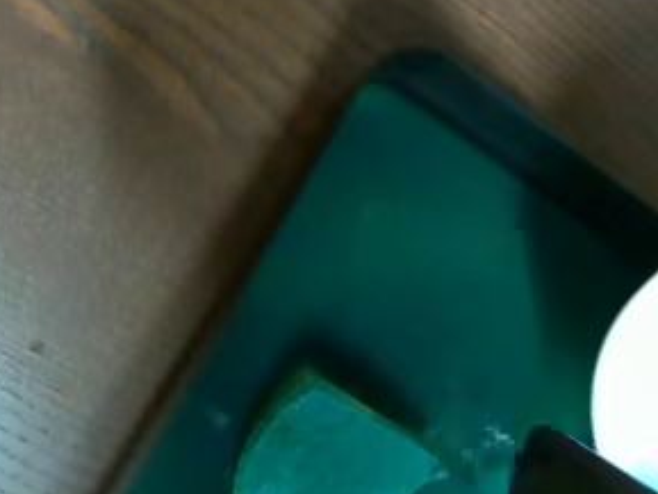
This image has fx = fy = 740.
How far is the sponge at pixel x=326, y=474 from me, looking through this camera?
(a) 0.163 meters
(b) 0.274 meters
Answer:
(b)
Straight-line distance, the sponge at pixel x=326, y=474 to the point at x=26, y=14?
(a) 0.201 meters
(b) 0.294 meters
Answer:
(a)
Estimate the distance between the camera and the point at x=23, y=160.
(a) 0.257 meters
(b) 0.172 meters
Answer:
(a)
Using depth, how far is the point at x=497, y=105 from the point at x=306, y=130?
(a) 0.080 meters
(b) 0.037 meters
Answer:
(a)
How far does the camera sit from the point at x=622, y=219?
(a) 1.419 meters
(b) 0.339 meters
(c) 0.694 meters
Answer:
(b)
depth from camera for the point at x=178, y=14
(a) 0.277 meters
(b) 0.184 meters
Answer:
(a)
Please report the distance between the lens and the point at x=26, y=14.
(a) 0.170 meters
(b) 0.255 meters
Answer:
(b)
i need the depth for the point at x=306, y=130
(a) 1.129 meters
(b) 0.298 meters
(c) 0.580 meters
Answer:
(b)
